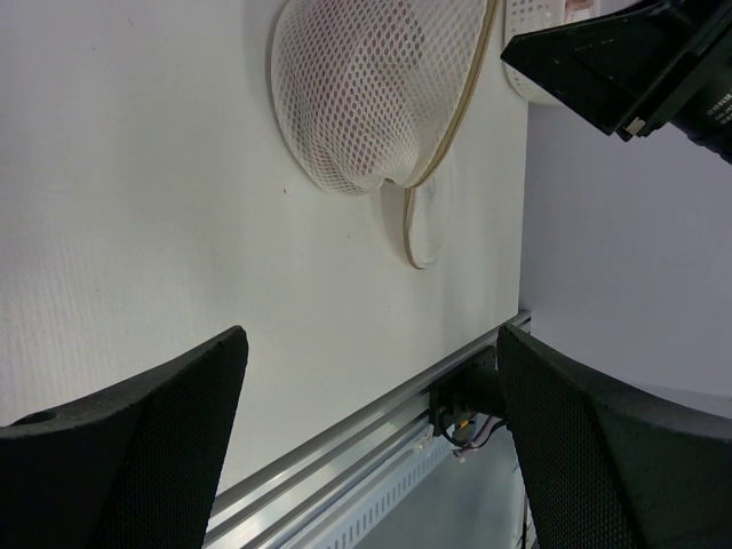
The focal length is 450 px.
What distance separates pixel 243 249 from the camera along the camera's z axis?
303 millimetres

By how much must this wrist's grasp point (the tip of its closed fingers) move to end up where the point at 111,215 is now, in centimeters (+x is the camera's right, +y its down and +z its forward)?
(-13.5, -5.1, 8.3)

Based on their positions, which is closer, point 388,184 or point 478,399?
point 388,184

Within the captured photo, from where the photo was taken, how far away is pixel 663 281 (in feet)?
2.404

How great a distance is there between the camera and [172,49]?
0.249 m

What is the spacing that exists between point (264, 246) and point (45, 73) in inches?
6.09

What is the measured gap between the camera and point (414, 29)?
0.255 meters

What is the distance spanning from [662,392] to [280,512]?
69.4 centimetres

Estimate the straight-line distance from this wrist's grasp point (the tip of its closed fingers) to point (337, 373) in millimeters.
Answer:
263

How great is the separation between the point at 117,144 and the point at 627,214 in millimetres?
768

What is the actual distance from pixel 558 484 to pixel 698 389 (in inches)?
31.85

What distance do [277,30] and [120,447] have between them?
0.296 m

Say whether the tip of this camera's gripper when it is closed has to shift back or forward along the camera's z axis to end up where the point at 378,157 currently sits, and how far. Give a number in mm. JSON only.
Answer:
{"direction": "forward", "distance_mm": 140}

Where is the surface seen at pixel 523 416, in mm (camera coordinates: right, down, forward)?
(41, 38, 121)

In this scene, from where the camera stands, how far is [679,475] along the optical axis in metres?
0.059

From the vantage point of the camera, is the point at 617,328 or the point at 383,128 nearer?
the point at 383,128

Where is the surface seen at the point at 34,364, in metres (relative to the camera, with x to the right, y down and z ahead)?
(-0.161, 0.042, 0.211)

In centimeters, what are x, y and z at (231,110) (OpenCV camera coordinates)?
(-9.0, -10.6, 28.4)

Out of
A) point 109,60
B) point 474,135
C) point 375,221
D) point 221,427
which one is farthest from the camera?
point 474,135

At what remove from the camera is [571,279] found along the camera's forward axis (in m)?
0.819

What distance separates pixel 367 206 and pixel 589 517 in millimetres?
349

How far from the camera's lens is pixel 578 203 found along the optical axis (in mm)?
794

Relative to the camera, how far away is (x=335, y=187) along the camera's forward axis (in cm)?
34.6

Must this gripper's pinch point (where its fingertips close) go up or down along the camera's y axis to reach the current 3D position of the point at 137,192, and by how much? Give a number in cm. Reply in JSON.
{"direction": "up", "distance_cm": 6.5}

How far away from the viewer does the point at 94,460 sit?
69mm

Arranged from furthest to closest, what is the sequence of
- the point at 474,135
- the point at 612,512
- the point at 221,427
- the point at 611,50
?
1. the point at 474,135
2. the point at 611,50
3. the point at 221,427
4. the point at 612,512

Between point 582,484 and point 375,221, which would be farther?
point 375,221
